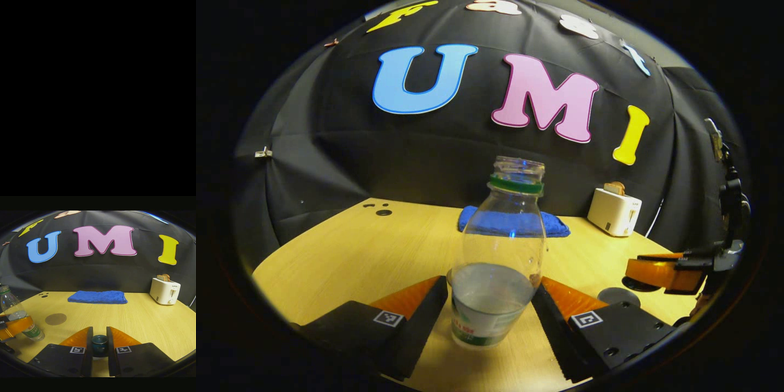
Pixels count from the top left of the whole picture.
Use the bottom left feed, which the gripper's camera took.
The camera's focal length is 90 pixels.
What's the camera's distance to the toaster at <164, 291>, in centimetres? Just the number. 38
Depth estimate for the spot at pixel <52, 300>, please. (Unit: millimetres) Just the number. 547
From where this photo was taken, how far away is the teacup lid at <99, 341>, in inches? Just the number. 4
